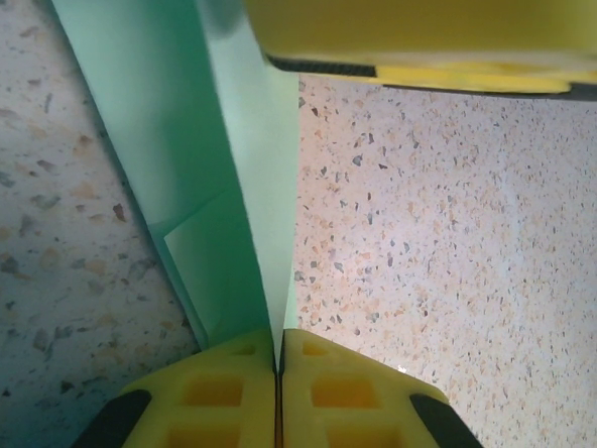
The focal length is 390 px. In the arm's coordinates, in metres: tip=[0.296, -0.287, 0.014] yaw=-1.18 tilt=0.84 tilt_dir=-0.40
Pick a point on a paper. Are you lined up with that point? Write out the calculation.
Paper: pixel (173, 114)
Spot straight below the gripper: (267, 345)
Error right in the image ≈ -0.025 m
Error up in the image ≈ 0.052 m
Image right, in the arm's axes = (cos(yaw), sin(yaw)) = (cos(-1.18), sin(-1.18)) = (0.381, -0.925)
Image up, in the arm's axes = (-sin(yaw), cos(yaw)) = (0.925, 0.381)
Move = error right × image right + error up × image up = -0.025 × (0.381, -0.925) + 0.052 × (0.925, 0.381) = (0.039, 0.043) m
Goal = tip + move = (0.296, -0.287) + (0.039, 0.043) = (0.335, -0.244) m
Length of the move = √(0.039² + 0.043²) = 0.058 m
Lined up (within 0.02 m)? 0.058 ≥ 0.02, so no
